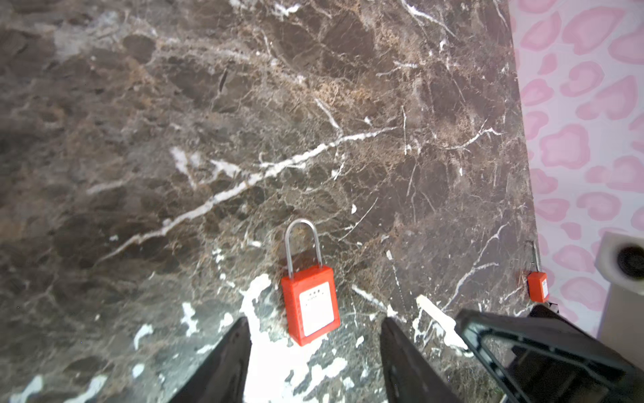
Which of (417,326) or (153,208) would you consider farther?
(417,326)

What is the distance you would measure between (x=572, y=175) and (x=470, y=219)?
0.37m

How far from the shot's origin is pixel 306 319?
168 millimetres

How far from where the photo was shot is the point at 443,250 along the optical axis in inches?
11.94

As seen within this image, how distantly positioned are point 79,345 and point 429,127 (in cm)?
37.0

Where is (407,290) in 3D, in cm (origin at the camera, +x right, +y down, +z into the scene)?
(10.8, 9.6, 25.9)

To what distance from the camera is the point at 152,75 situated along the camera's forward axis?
14.3 centimetres

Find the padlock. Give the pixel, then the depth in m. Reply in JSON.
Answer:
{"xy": [310, 306], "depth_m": 0.171}

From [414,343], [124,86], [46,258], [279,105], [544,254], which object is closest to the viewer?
[46,258]

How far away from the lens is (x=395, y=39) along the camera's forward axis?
0.888ft

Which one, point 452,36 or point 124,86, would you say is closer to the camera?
point 124,86

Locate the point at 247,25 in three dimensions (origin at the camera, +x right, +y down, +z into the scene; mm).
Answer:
(-51, -129, 177)

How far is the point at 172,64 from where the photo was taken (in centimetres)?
14.9

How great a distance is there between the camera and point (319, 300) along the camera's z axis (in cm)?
17.5

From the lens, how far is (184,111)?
0.15 m

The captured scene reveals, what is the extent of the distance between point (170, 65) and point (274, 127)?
0.251 feet

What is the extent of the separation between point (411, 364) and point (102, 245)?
161 millimetres

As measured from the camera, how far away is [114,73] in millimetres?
133
